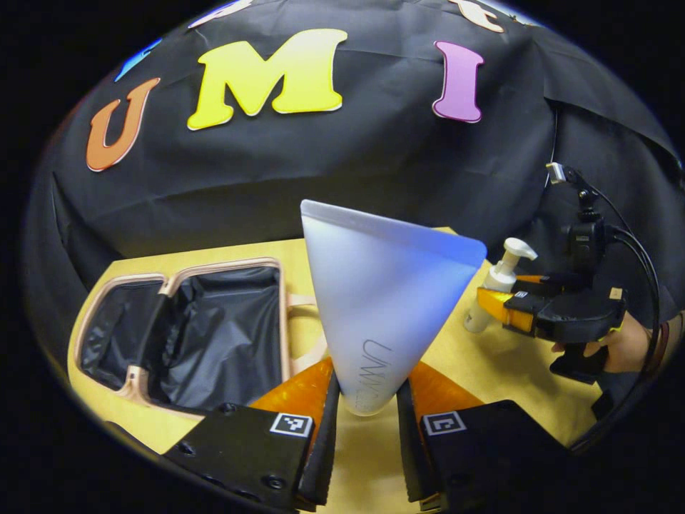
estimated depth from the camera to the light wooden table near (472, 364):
26.3 cm
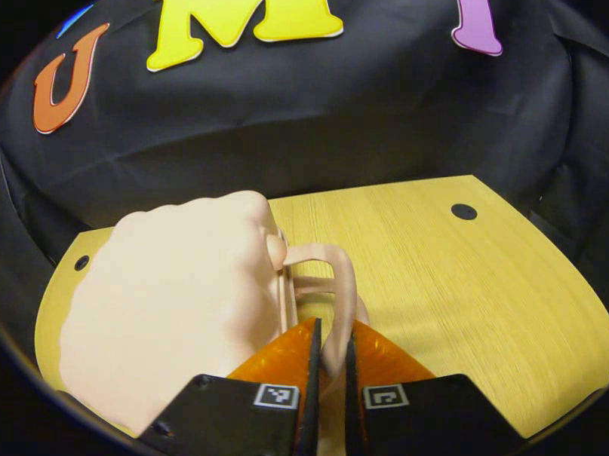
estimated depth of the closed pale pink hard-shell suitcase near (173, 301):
12.6 cm
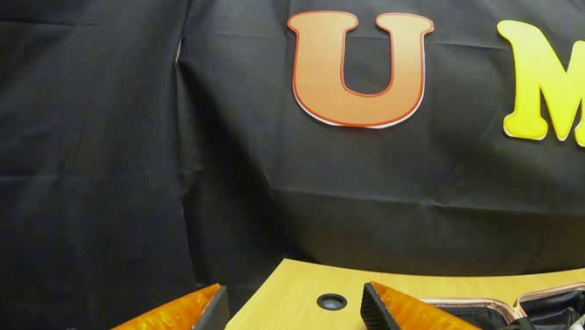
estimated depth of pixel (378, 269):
52.5 cm
